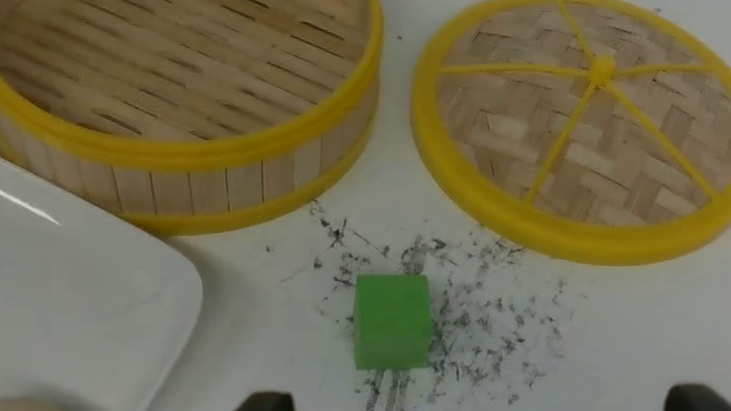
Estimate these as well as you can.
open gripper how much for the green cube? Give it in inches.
1.4 inches

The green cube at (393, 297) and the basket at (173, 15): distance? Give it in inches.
9.4 inches

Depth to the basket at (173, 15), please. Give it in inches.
21.6 inches

